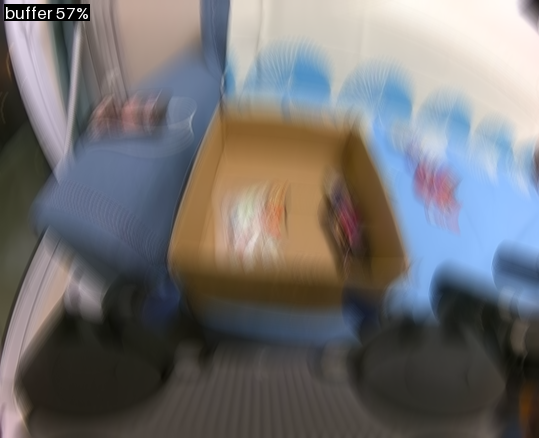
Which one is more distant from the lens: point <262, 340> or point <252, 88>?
Point <252, 88>

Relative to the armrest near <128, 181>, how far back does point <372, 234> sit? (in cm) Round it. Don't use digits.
Seven centimetres

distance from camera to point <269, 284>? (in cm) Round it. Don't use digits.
Twenty-eight centimetres

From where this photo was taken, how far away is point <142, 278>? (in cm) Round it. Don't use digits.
Thirty-two centimetres

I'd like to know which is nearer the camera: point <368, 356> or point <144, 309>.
Point <368, 356>

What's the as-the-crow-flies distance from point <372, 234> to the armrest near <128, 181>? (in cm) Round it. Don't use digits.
Thirty-seven centimetres

